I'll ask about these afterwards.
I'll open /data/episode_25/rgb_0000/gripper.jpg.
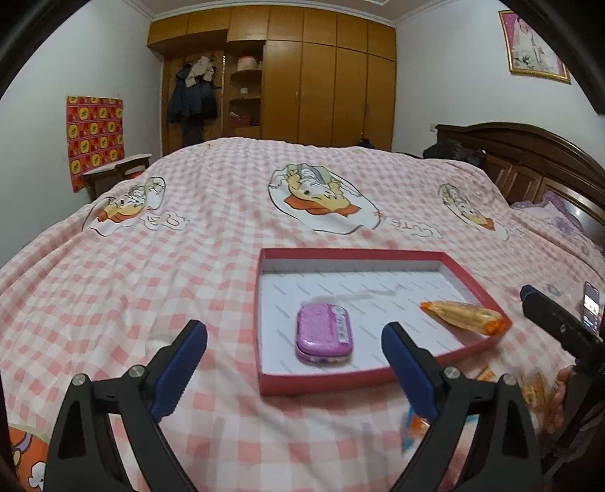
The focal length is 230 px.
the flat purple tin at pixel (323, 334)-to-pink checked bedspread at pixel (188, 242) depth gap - 153 millimetres
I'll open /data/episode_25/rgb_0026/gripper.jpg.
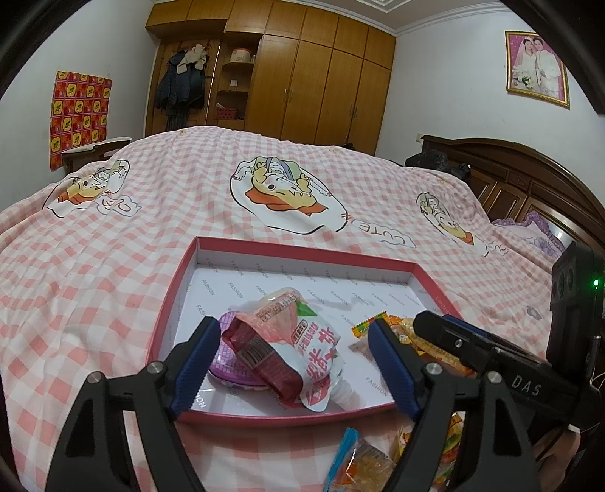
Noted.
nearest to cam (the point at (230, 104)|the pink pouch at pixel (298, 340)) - the pink pouch at pixel (298, 340)
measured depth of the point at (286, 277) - 257 millimetres
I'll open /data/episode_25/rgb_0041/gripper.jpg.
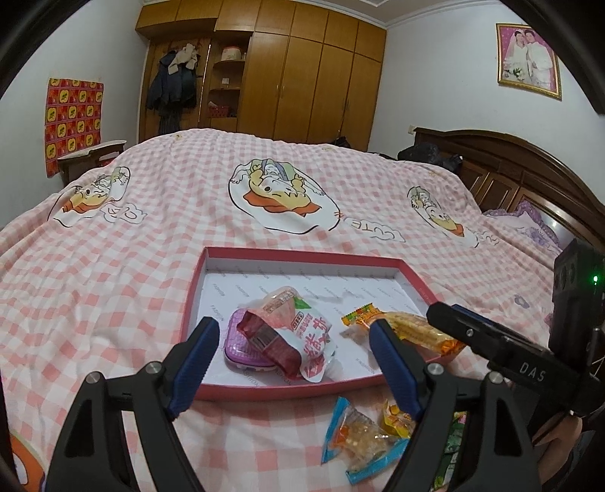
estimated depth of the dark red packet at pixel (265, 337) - 160 millimetres
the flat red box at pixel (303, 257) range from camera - 299 millimetres
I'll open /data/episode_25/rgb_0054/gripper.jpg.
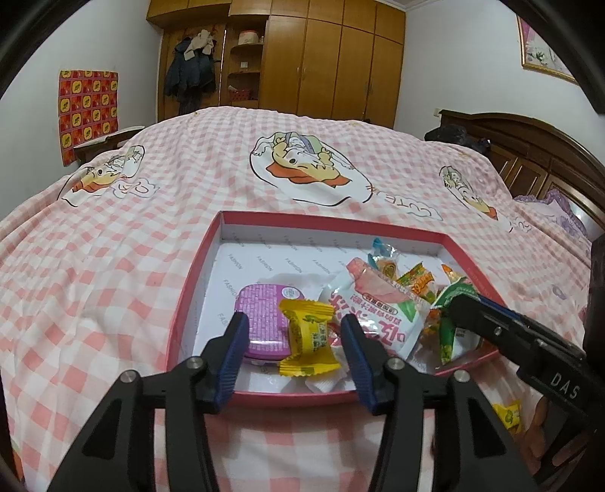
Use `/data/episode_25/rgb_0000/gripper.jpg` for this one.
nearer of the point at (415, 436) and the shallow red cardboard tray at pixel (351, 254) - the point at (415, 436)
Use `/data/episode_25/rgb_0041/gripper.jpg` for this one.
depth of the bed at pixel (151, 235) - 327 millimetres
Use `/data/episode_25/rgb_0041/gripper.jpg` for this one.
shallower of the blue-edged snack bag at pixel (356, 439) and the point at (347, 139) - the blue-edged snack bag at pixel (356, 439)
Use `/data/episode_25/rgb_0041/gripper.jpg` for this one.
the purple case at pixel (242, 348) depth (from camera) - 172 millimetres
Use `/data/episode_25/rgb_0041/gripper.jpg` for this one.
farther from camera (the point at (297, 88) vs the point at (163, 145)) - the point at (297, 88)
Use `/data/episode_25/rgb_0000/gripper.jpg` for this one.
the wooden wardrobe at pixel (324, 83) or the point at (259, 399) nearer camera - the point at (259, 399)
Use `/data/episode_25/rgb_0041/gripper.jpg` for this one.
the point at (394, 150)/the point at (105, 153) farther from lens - the point at (394, 150)
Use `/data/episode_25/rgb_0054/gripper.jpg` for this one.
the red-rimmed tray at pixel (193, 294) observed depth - 147 millimetres
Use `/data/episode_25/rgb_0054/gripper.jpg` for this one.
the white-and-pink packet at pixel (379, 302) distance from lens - 146 millimetres
